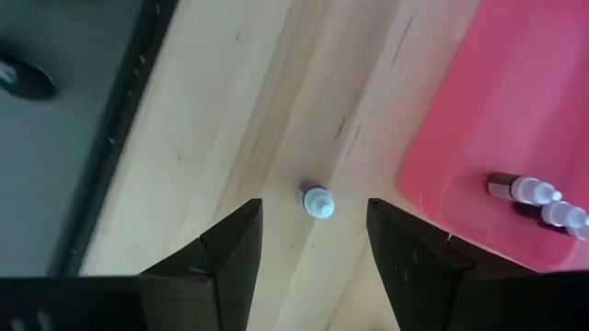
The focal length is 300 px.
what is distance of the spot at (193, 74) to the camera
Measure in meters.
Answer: 0.198 meters
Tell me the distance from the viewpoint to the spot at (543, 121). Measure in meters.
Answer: 0.232 meters
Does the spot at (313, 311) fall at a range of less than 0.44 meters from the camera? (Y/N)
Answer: Y
